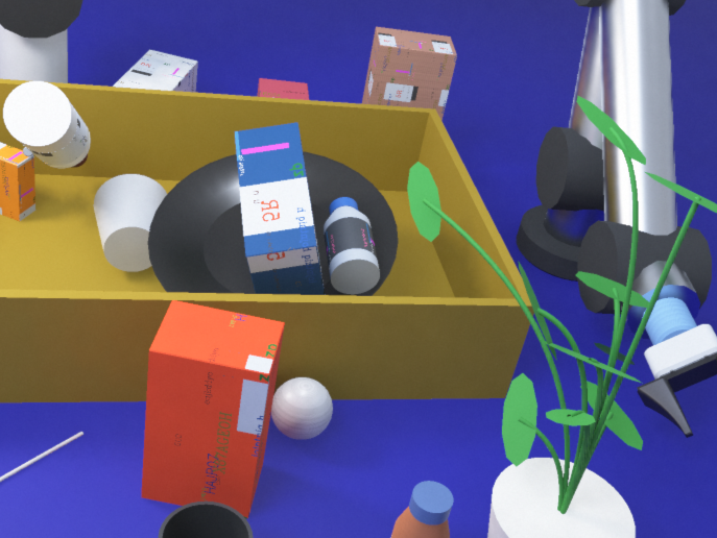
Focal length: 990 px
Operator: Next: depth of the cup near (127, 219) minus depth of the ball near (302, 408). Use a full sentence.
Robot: The range offset of the cup near (127, 219) beyond the ball near (302, 408) is 14.6 centimetres.
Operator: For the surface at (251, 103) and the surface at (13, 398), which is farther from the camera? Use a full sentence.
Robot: Of the surface at (251, 103) and the surface at (13, 398), the one sitting further away is the surface at (251, 103).
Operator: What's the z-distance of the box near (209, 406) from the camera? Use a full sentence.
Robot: Looking through the camera, the box near (209, 406) is about 75.9 centimetres away.
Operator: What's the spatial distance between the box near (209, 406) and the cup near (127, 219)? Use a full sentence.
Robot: The 3D distance between the box near (209, 406) and the cup near (127, 219) comes to 33.1 centimetres.
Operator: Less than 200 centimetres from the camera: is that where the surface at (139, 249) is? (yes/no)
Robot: yes
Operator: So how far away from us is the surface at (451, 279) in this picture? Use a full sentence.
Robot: The image puts the surface at (451, 279) at a depth of 114.2 centimetres.
